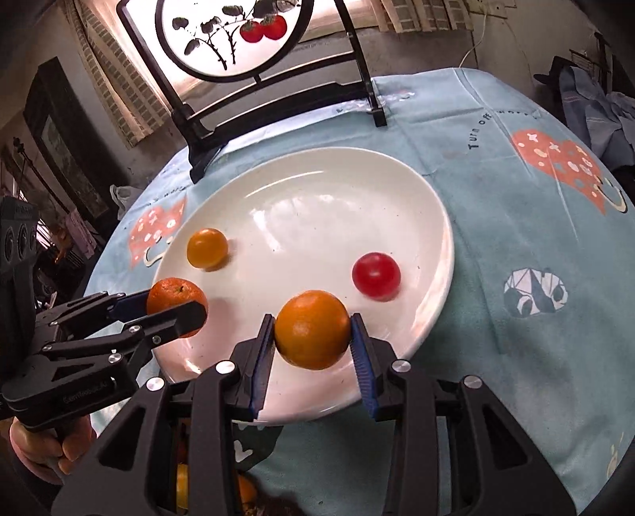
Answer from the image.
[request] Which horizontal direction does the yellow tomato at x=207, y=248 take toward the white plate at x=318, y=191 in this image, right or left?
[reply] right
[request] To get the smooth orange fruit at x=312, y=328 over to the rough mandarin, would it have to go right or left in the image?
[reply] left
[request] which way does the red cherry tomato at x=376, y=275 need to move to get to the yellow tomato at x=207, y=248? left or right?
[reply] left
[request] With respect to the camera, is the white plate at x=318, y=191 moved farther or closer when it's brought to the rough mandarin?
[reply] closer
